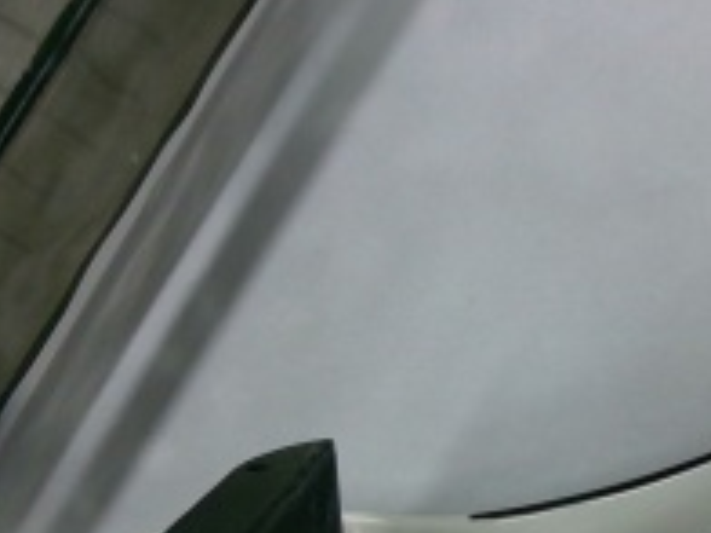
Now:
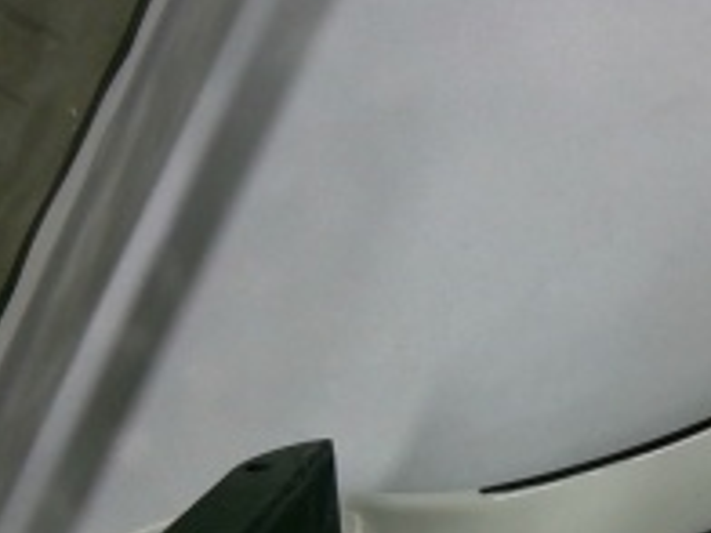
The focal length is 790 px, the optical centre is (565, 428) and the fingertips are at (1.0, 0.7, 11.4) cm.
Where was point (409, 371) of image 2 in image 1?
[414, 406]
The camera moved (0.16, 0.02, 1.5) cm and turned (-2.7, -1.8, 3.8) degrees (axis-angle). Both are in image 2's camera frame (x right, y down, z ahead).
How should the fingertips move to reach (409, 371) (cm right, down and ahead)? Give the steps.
Match in image 1: (414, 406)
Lens distortion: small
With the camera's turn undone = (414, 406) rotated by (2.7, 1.8, -3.8) degrees = (437, 378)
Shift in x = 437 - 409 = 28 px
Pixels from centre = 437 - 565 = -128 px
Depth = (focal length * move right - pixels from centre * move ahead) / shift = (790 * 0.16 - (-128) * 1.5) / 28 = (126.4 - (-192)) / 28 = 318.4 / 28 = 11.4 cm
Right of the camera = (x - centre x) * depth / focal length = (409 - 565) * 11.4 / 790 = -2.3 cm
Down from the camera = (y - centre y) * depth / focal length = (371 - 428) * 11.4 / 790 = -0.8 cm
Offset = (right, down, depth) - fingertips = (-2.3, -0.8, 11.4) - (1.0, 0.7, 11.4) = (-3.3, -1.5, 0.0) cm
Between the fingers? maybe
